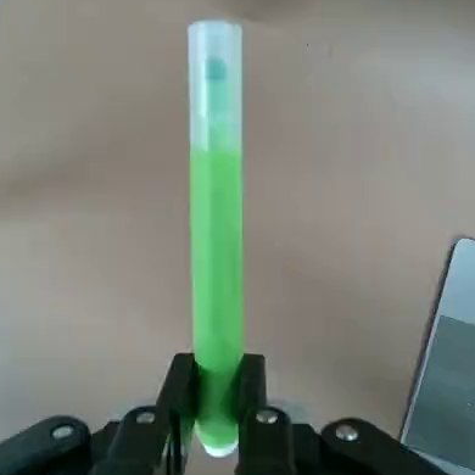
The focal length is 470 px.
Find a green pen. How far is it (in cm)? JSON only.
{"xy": [214, 39], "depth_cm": 12.4}
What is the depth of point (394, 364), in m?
0.485
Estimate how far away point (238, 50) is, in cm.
12.8
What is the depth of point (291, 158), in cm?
52.6
